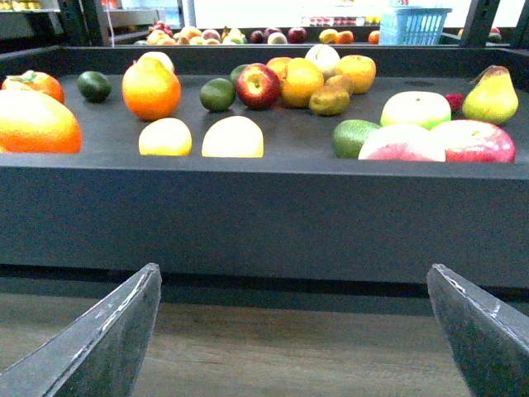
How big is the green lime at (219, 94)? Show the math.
Actual span ≈ 6.2 cm
Endpoints: (200, 94), (235, 94)
Span in the image = 235 − 200 = 35 px
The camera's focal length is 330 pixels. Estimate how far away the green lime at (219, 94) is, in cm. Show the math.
Depth = focal length × actual span / span in the image = 330 × 6.2 / 35 = 58.5 cm
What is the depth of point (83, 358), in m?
0.06
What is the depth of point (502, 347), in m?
0.07
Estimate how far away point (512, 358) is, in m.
0.07
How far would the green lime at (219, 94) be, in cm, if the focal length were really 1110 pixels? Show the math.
Depth = focal length × actual span / span in the image = 1110 × 6.2 / 35 = 196.6 cm
